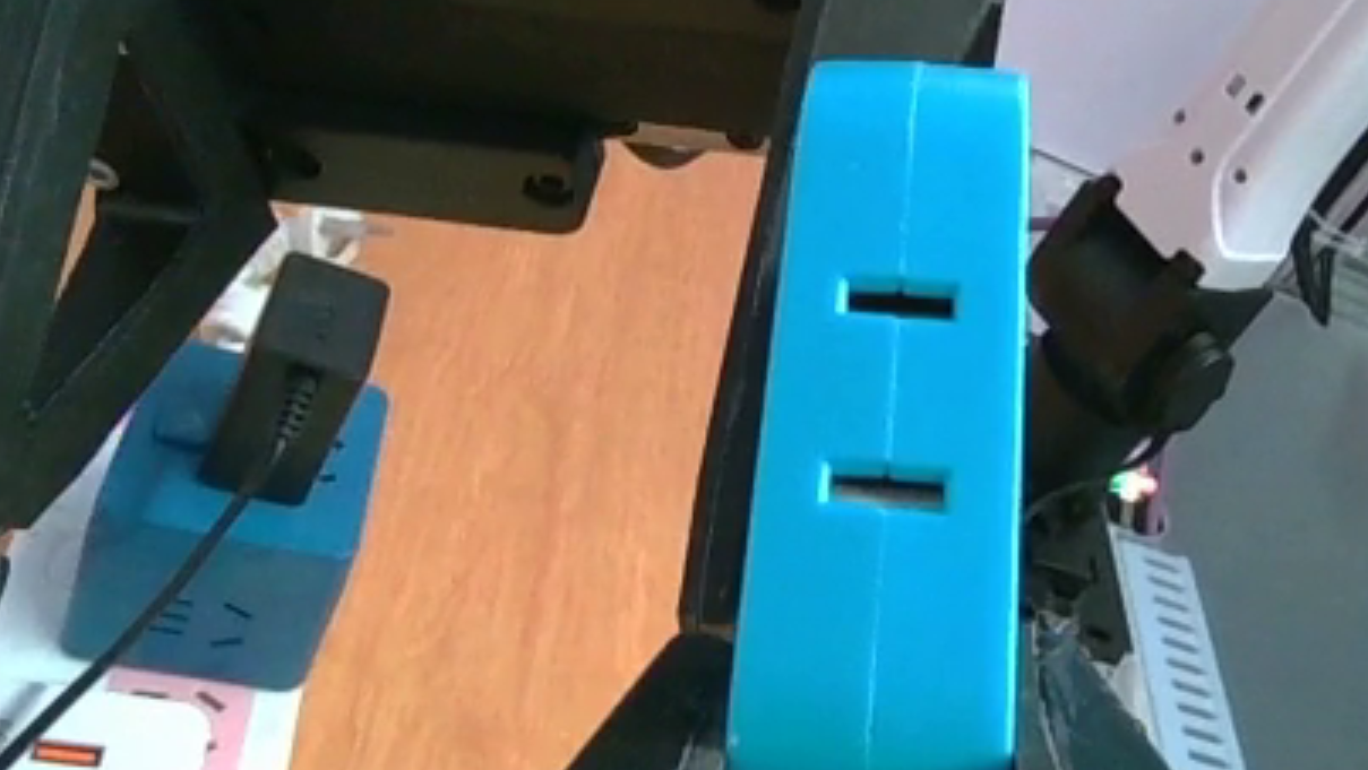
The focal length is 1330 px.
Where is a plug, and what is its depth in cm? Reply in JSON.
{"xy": [870, 547], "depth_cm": 7.9}
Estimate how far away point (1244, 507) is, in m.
0.670
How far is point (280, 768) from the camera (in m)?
0.333
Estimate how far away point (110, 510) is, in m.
0.294
